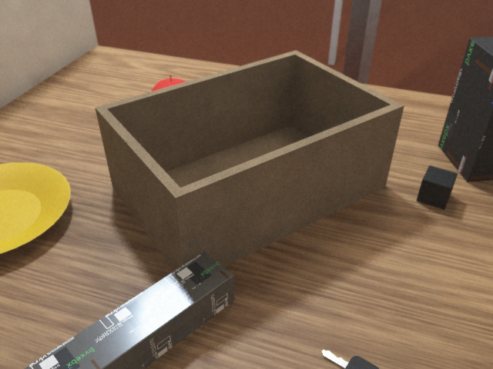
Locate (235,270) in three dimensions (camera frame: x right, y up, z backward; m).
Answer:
(-0.012, -0.093, -0.516)

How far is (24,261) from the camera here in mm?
526

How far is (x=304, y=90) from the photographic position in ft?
2.25

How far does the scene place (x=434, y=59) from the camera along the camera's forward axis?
10.115 ft

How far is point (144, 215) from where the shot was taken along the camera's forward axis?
0.54m

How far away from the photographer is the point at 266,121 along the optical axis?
714mm

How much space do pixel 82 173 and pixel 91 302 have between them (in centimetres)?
22.9

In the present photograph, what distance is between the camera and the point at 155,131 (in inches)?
23.94

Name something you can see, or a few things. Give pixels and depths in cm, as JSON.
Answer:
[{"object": "cube", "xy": [437, 187], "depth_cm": 58.2}]

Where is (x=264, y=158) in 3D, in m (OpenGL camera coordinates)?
(0.018, 0.026, -0.473)

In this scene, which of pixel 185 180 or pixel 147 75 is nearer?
pixel 185 180

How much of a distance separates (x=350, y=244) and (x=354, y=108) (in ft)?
0.59

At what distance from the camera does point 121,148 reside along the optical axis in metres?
0.52

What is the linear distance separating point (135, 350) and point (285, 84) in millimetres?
437

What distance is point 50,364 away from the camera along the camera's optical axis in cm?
38.5

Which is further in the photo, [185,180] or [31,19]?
[31,19]

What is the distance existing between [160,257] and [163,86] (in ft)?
0.99

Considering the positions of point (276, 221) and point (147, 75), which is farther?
point (147, 75)
